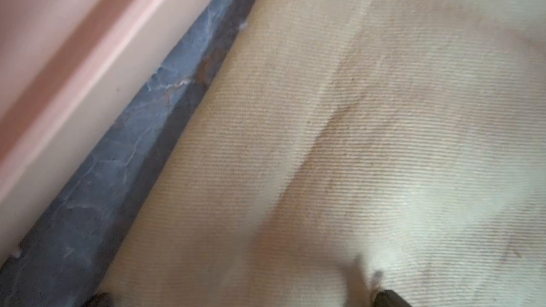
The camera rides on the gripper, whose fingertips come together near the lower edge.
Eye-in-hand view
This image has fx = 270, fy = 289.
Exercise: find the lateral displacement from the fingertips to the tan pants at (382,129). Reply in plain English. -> Just about 51 mm to the right.
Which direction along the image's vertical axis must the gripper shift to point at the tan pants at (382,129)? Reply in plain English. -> Shift up, then it points at the tan pants at (382,129).
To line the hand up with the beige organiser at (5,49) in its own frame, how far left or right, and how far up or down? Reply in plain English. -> The in-plane displacement from the gripper axis to the beige organiser at (5,49) amounts to 71 mm to the left and 77 mm up.
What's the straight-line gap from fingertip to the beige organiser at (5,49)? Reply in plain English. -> It measures 107 mm.
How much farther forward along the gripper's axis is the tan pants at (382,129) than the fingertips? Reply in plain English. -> I'd say 30 mm.
